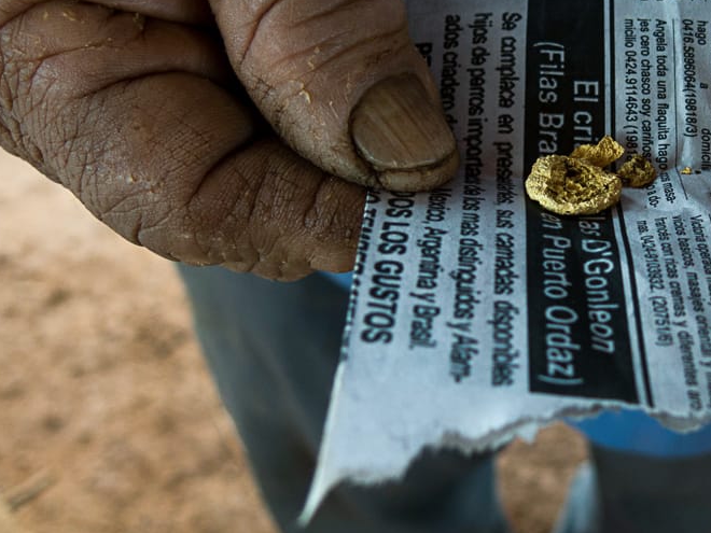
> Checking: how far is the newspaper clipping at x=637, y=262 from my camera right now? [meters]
0.217 meters
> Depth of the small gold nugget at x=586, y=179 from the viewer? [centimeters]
22.5 centimeters
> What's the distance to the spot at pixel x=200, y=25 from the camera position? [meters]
0.221 meters
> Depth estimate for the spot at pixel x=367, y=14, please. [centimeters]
21.3 centimeters
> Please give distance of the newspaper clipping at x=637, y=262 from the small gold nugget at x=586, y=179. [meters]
0.016 meters
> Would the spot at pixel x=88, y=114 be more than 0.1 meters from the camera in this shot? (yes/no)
yes
